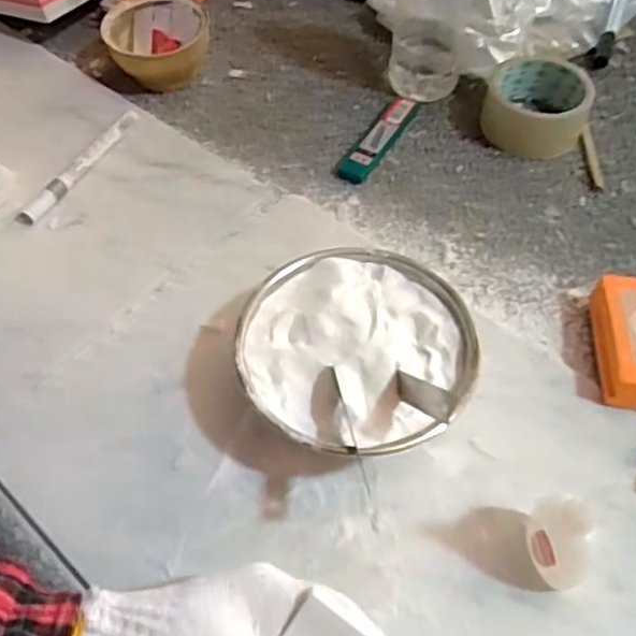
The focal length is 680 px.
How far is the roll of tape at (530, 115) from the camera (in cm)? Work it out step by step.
Edge pixels: (481, 105), (592, 104)
True span parallel to the image plane ≈ 9.8 cm
Apparent span = √((592 - 481)² + (105 - 104)²) = 111 px
Distance = focal length × true span / apparent span = 680 × 9.8 / 111 = 60.0 cm
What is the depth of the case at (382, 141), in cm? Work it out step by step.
Edge pixels: (407, 99), (343, 181)
True span parallel to the image plane ≈ 9.3 cm
Apparent span = √((407 - 343)² + (181 - 99)²) = 104 px
Distance = focal length × true span / apparent span = 680 × 9.3 / 104 = 60.8 cm
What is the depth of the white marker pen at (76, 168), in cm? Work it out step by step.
Edge pixels: (22, 224), (134, 112)
True span parallel to the image plane ≈ 13.6 cm
Apparent span = √((134 - 22)² + (224 - 112)²) = 158 px
Distance = focal length × true span / apparent span = 680 × 13.6 / 158 = 58.5 cm
